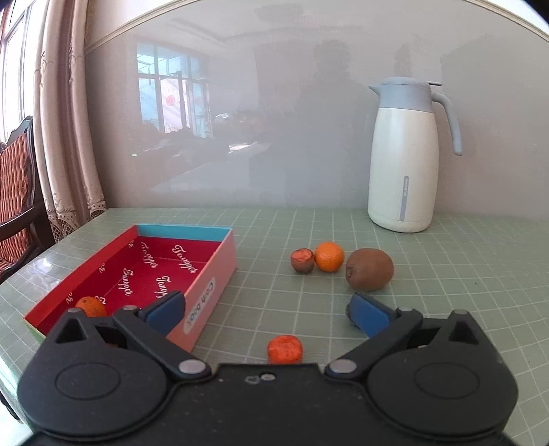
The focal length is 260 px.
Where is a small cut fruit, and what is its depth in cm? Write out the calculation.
Pixel: (302, 261)
Opposite edges: (301, 248), (303, 274)
Apparent size = √((303 - 301)² + (274 - 248)²) = 26 px
Real size ≈ 3.3 cm
Distance = focal length × real size / apparent size = 260 × 3.3 / 26 = 33.0 cm
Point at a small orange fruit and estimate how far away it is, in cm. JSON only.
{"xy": [284, 349], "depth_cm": 19.6}
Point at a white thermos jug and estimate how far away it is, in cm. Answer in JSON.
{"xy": [406, 154], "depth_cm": 35.5}
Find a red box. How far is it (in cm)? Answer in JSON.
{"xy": [165, 271], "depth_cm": 34.5}
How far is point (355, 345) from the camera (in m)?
0.215
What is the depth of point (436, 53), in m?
0.343
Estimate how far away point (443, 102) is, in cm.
31.5
